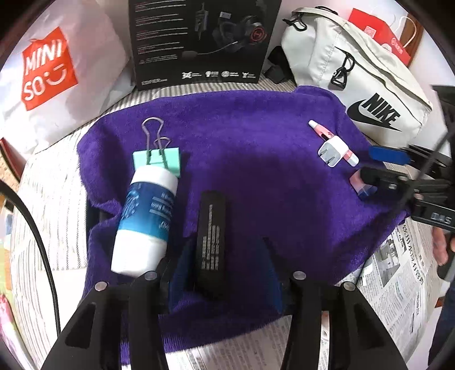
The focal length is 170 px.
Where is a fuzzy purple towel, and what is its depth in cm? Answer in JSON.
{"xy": [242, 137], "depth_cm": 18.3}
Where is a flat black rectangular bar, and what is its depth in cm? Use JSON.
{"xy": [212, 242], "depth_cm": 11.9}
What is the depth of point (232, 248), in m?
0.13
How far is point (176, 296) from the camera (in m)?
0.08
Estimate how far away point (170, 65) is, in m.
0.20
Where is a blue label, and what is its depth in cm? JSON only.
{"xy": [144, 219], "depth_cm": 9.6}
